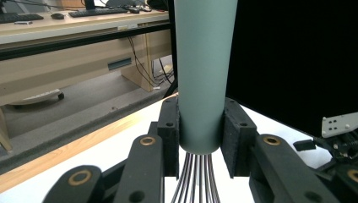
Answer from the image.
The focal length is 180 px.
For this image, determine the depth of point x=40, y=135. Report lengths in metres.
about 1.352 metres
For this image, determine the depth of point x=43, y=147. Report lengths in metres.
about 1.260 metres
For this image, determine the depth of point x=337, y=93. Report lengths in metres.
about 0.910 metres
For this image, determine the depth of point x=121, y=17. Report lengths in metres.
about 1.380 metres
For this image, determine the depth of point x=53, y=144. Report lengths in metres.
about 1.284 metres
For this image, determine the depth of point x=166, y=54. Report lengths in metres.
about 1.810 metres
